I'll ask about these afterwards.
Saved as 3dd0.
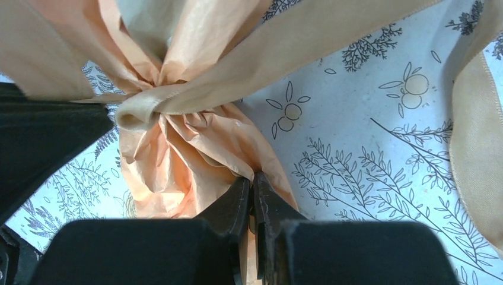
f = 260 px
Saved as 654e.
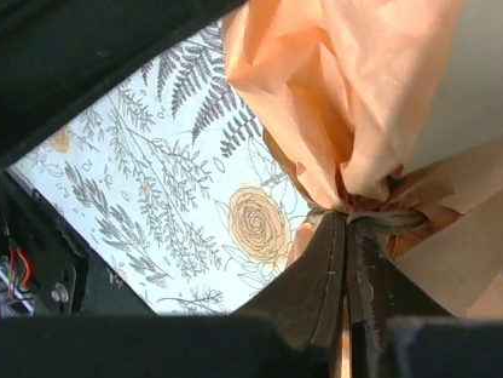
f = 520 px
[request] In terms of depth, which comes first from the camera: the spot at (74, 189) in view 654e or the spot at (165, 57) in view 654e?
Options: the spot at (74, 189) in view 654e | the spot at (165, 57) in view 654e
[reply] the spot at (165, 57) in view 654e
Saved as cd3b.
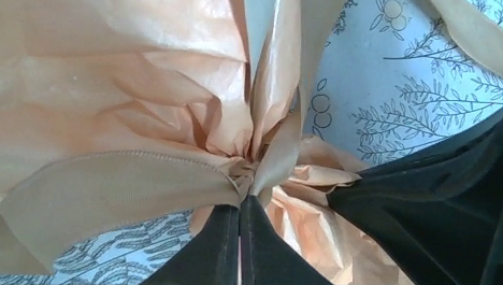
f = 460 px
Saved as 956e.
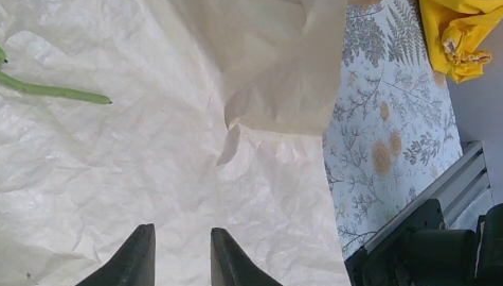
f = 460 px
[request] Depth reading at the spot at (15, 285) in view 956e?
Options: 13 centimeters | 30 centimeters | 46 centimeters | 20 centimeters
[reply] 20 centimeters
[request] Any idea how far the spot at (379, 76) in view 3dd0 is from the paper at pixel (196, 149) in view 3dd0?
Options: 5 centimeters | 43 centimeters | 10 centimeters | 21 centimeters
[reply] 10 centimeters
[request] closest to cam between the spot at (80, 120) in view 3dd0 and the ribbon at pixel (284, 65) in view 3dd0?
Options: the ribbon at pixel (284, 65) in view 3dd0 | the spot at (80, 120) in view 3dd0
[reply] the spot at (80, 120) in view 3dd0
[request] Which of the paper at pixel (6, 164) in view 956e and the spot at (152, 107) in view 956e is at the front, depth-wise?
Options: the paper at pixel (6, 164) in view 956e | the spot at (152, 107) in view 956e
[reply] the paper at pixel (6, 164) in view 956e
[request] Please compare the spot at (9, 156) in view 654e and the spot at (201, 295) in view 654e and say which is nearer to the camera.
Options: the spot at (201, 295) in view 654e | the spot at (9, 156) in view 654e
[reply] the spot at (9, 156) in view 654e
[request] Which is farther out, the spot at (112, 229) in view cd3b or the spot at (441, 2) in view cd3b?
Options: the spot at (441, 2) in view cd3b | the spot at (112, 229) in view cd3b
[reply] the spot at (441, 2) in view cd3b
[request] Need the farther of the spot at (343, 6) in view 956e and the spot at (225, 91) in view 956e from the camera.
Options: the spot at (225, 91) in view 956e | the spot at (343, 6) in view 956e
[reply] the spot at (225, 91) in view 956e
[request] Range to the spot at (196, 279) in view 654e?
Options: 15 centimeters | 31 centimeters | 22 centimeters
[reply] 31 centimeters
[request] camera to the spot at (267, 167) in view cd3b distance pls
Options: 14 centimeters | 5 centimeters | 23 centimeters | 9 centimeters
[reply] 14 centimeters
